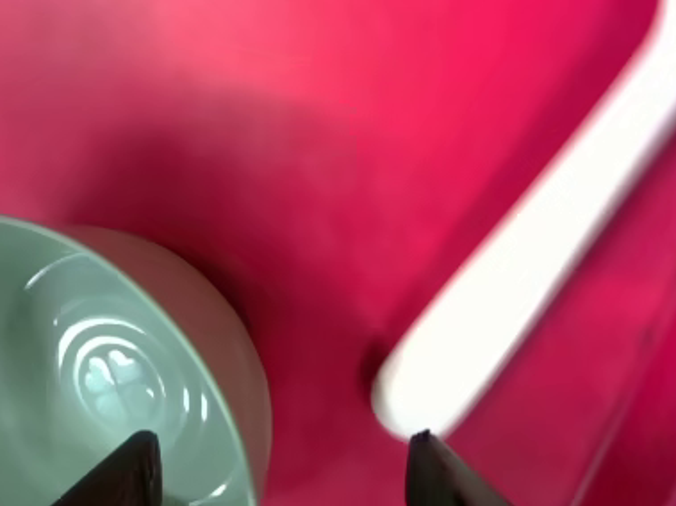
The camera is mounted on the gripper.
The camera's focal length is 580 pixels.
Give me the depth of pixel [623, 113]. In m, please. Answer in JSON. -> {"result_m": 0.118}
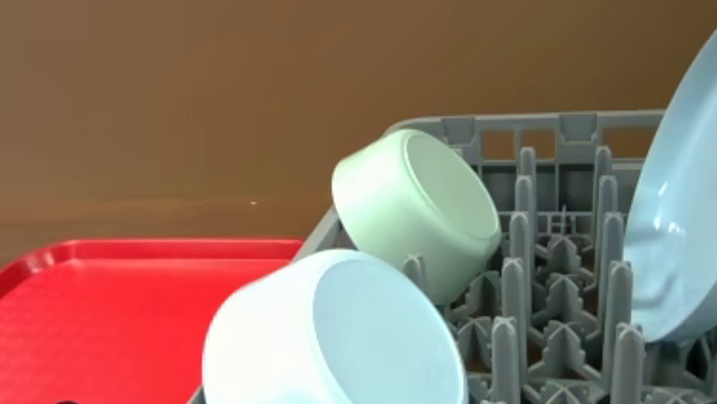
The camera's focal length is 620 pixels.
Give me the depth of pixel [63, 222]. In m, please. Answer in JSON. -> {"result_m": 0.683}
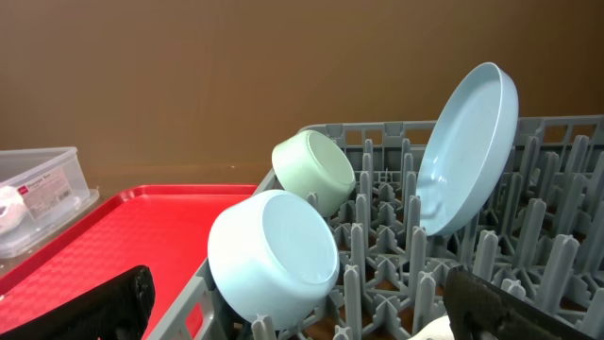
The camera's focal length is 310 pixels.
Give me the depth of pixel [242, 196]. In m, please. Answer in JSON. -> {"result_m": 0.522}
